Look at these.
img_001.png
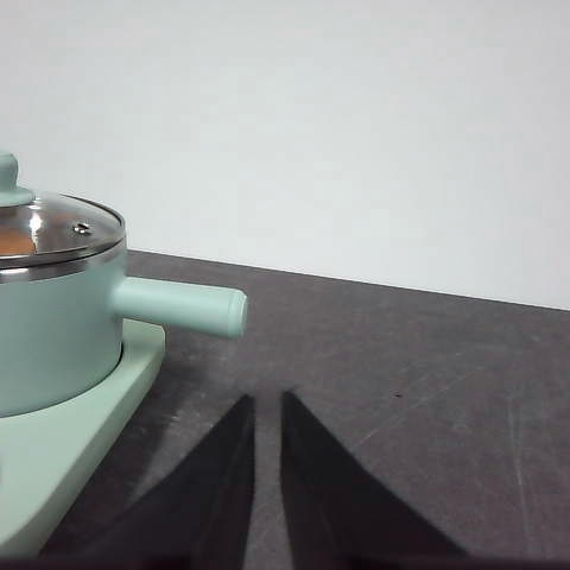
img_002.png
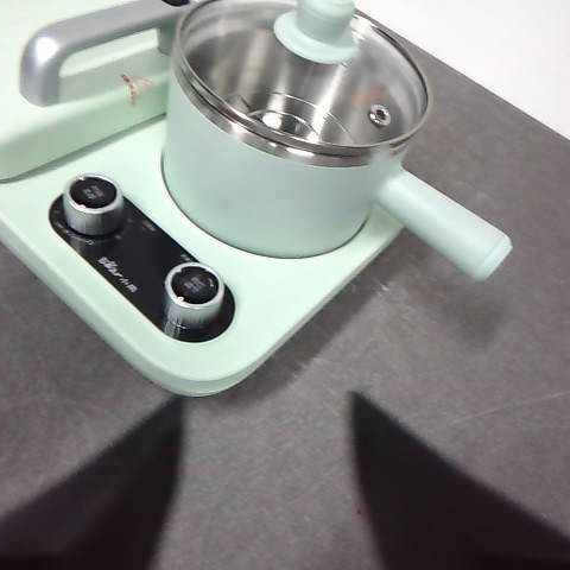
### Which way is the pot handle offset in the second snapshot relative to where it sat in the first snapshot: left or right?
right

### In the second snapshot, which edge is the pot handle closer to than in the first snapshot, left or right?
right

